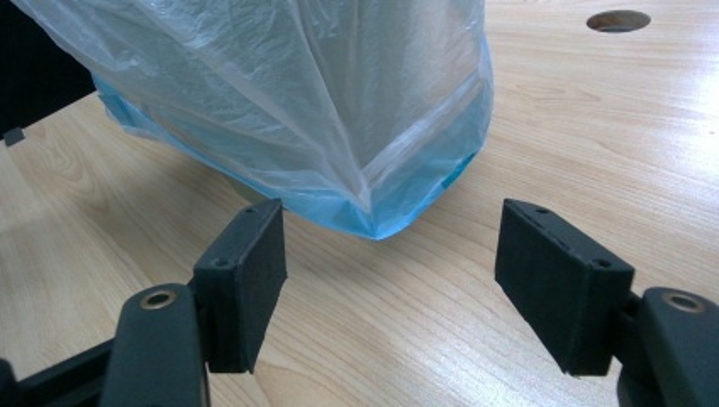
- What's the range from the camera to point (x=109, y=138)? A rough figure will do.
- Maybe 16 inches.
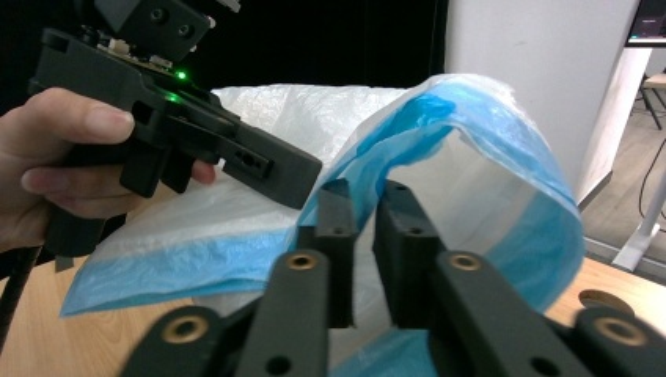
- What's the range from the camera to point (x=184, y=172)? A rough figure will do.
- Maybe 7 inches.
